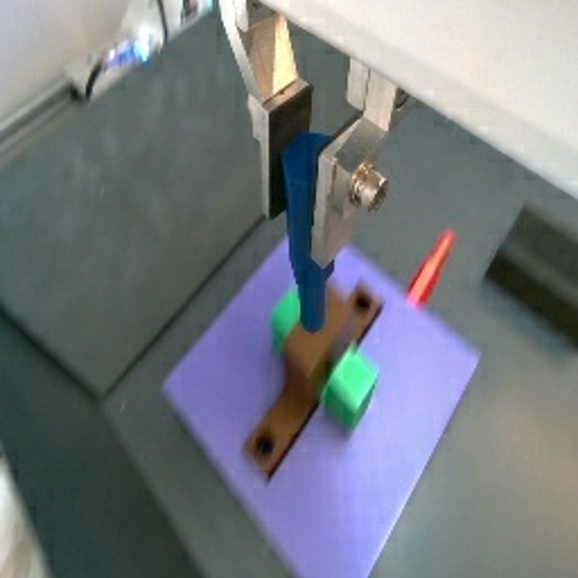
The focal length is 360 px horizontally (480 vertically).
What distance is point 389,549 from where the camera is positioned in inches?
13.27

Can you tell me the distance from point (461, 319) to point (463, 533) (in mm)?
182

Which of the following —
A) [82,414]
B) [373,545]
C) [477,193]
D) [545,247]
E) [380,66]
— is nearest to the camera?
[380,66]

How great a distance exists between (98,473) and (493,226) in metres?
0.526

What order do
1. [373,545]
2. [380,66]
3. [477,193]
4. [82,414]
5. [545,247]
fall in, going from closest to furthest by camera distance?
[380,66]
[373,545]
[82,414]
[545,247]
[477,193]

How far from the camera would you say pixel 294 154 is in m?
0.138

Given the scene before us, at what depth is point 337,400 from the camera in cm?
30.6

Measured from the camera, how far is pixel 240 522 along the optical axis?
13.92 inches

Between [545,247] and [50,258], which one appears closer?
[50,258]

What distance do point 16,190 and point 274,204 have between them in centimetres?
34.7

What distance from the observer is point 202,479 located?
1.225 feet

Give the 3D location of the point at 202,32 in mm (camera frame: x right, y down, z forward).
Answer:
(-103, -250, 451)

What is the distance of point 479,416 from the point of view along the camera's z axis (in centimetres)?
38.2

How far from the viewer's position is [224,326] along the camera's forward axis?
386mm

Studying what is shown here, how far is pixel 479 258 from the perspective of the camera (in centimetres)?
46.5

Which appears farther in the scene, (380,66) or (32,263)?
(32,263)

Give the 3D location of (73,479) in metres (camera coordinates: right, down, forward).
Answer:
(-0.174, 0.117, 0.291)

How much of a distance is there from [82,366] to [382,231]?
1.316ft

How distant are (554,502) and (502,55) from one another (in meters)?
0.412

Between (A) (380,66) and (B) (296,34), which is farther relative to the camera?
(B) (296,34)

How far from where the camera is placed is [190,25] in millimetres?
445

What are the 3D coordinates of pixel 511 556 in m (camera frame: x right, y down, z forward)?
(0.215, 0.186, 0.328)

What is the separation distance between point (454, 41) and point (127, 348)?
432 mm
